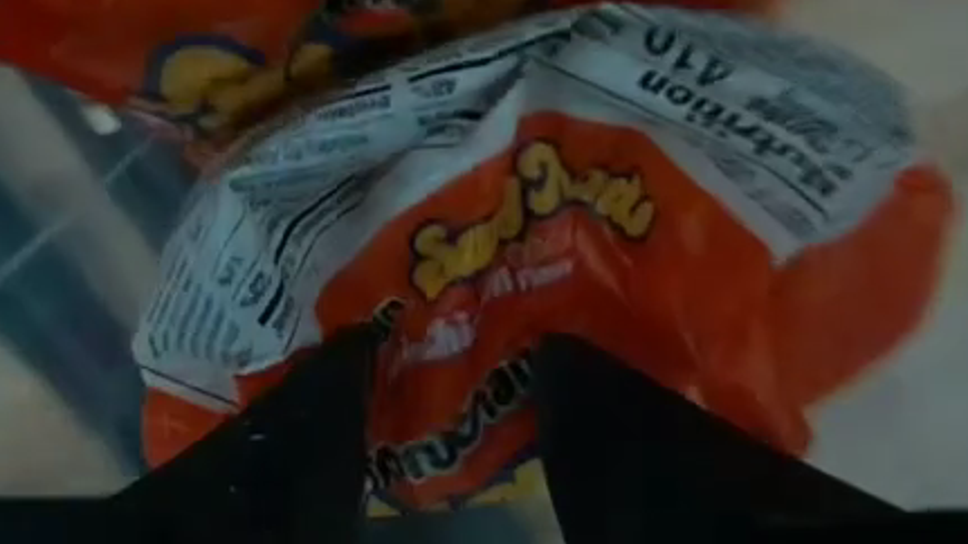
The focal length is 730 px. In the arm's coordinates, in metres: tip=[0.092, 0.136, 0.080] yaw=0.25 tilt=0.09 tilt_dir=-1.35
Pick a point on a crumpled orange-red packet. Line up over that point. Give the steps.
Crumpled orange-red packet: pixel (571, 257)
Spot straight below the gripper: (462, 367)
Error right in the picture ≈ 0.017 m
Error up in the picture ≈ 0.014 m
Picture right, in the arm's axes = (cos(yaw), sin(yaw)) = (cos(0.25), sin(0.25)) = (0.969, 0.247)
Picture up, in the arm's axes = (-sin(yaw), cos(yaw)) = (-0.247, 0.969)
Move = error right × picture right + error up × picture up = 0.017 × (0.969, 0.247) + 0.014 × (-0.247, 0.969) = (0.013, 0.018) m
Target = tip + move = (0.092, 0.136) + (0.013, 0.018) = (0.105, 0.154) m
Distance to move = √(0.013² + 0.018²) = 0.022 m
Already lined up (within 0.02 m)? 0.022 ≥ 0.02, so no
